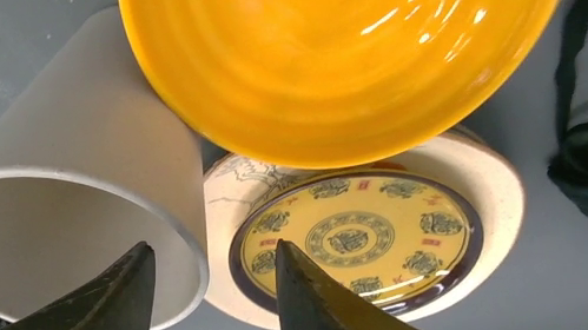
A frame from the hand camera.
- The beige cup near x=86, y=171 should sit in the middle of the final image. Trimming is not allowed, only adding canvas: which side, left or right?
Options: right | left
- left
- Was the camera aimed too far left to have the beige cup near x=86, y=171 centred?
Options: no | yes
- no
